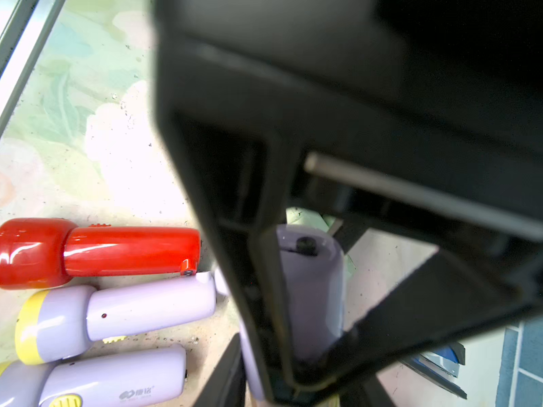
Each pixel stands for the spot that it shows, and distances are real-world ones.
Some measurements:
### How far would I have to move to get from point (213, 309) to point (54, 117) in a straight line? No need to be exact.
approximately 20 cm

### In this picture, how far from the camera is point (502, 377)? No need to be exact.
approximately 39 cm

### Could you estimate how far point (50, 385) is from the camera? No need to be exact.
approximately 16 cm

### Tell me the distance between point (98, 213) and point (190, 329). No need to be exact.
approximately 13 cm

### Report the point-to-point distance between point (50, 385) and point (105, 355). No need to be exact.
approximately 4 cm

### Depth to point (98, 213), please. No need to be exact.
approximately 21 cm

